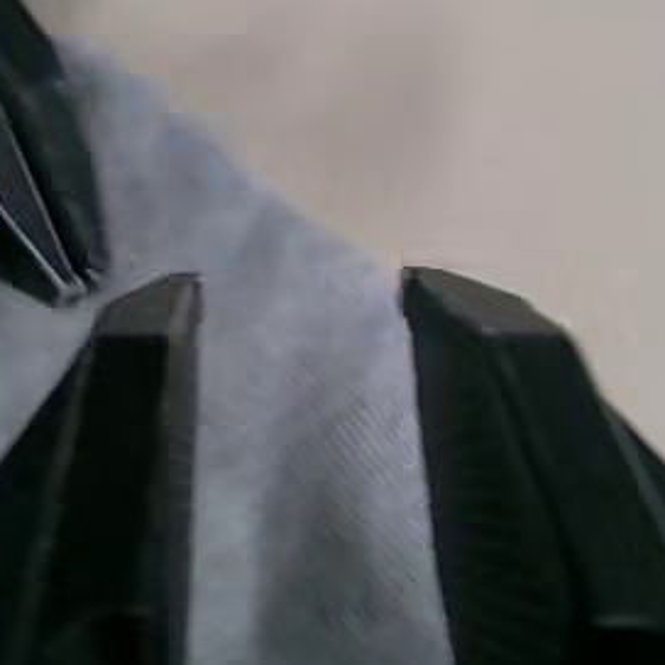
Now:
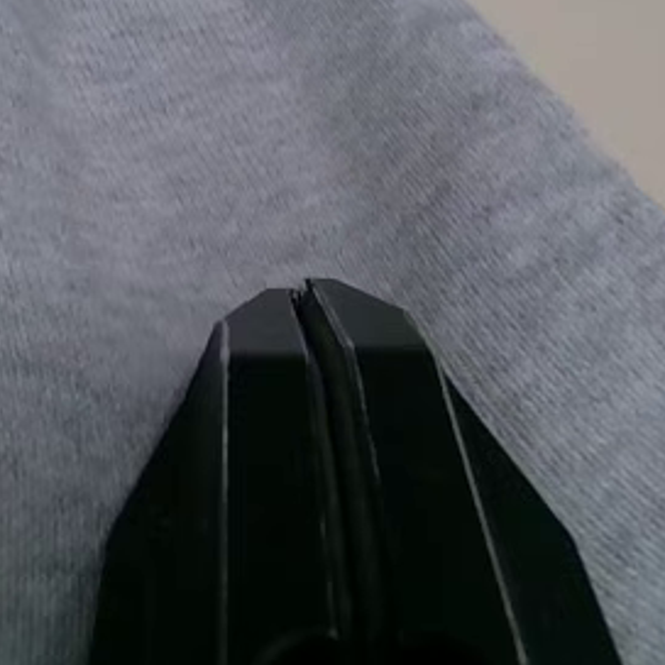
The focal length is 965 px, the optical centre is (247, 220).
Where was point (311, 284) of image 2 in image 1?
moved
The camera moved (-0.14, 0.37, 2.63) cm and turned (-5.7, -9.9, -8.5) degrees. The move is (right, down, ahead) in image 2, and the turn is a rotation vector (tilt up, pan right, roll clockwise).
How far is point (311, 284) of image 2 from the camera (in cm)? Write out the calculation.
Same point in image 1: it moved, so can't triangulate
Estimated depth ≈ 8.2 cm
